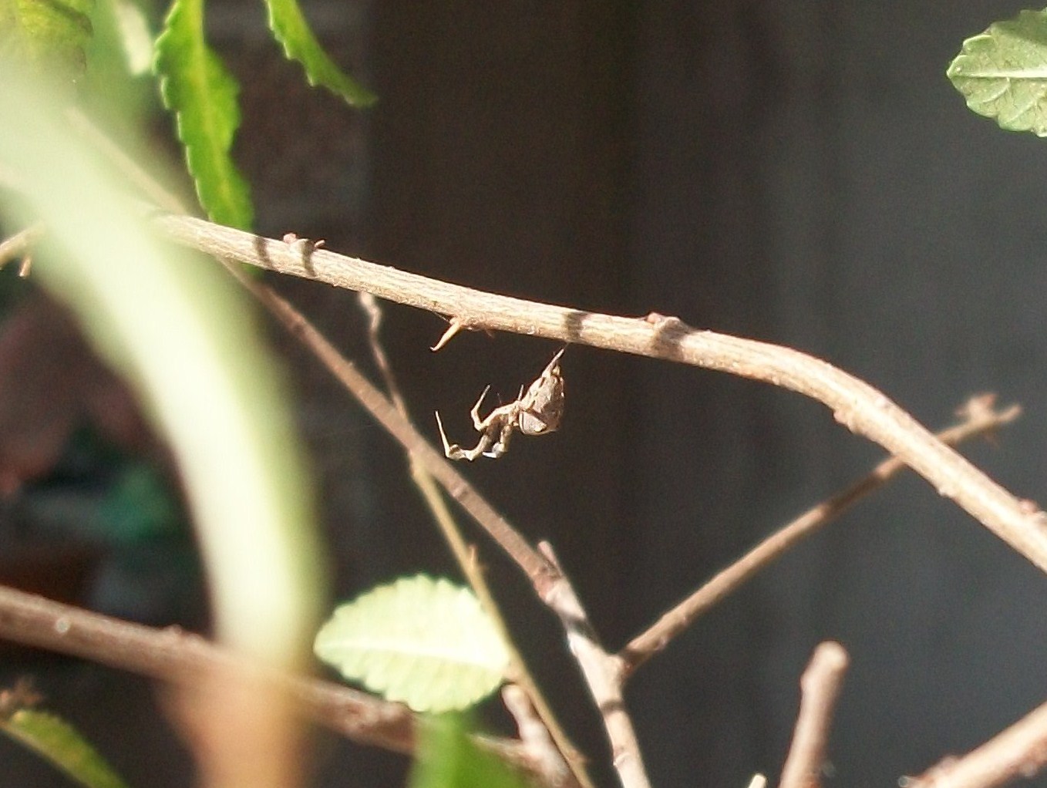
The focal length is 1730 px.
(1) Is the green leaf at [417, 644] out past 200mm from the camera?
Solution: no
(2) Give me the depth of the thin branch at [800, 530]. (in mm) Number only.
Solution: 154
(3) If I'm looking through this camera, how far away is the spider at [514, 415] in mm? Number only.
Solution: 151
